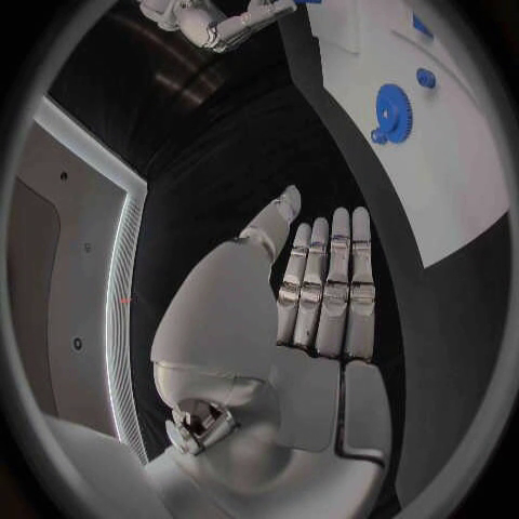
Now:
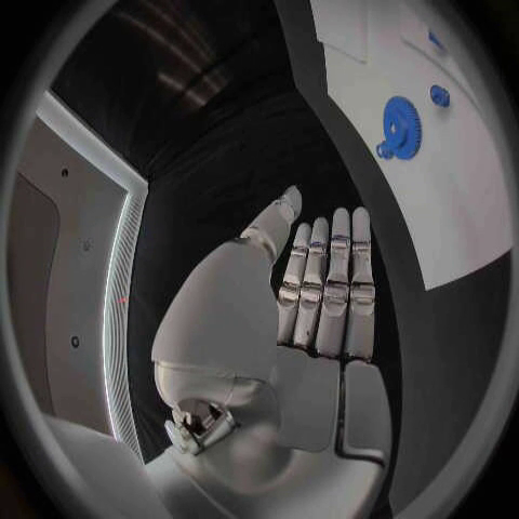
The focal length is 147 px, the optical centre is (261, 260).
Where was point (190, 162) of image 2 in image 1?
[189, 161]
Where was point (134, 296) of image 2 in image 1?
[136, 297]
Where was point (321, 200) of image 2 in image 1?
[320, 193]
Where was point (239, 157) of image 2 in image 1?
[237, 154]
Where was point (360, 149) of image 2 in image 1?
[356, 138]
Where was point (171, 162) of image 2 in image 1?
[169, 162]
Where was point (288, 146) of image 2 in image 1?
[286, 141]
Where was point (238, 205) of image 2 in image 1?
[237, 202]
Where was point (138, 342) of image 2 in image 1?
[141, 342]
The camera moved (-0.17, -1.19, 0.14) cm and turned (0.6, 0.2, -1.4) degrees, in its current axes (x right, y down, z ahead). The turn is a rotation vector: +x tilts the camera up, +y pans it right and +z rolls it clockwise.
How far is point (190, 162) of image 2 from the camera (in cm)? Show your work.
In image 1: (189, 161)
Lens distortion: too large to triangulate
Depth by eye ~ 108.4 cm
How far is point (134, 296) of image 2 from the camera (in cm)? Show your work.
In image 1: (136, 297)
Lens distortion: too large to triangulate
Depth by eye ~ 115.0 cm
